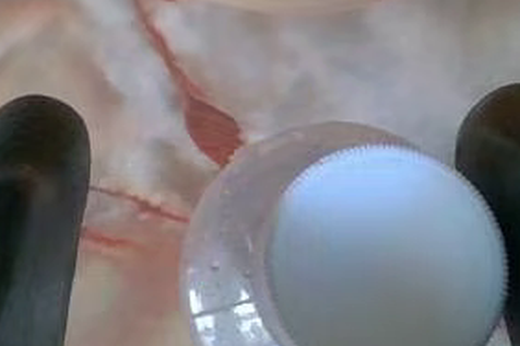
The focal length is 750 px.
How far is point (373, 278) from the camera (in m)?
0.081
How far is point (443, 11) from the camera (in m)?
0.242
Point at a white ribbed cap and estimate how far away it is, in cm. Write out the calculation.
Pixel: (386, 243)
Endpoints: (268, 267), (504, 267)
Apparent span = 504 - 268 = 236 px
True span ≈ 2.6 cm
Depth = focal length × true span / apparent span = 750 × 2.6 / 236 = 8.3 cm
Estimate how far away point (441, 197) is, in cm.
8.3
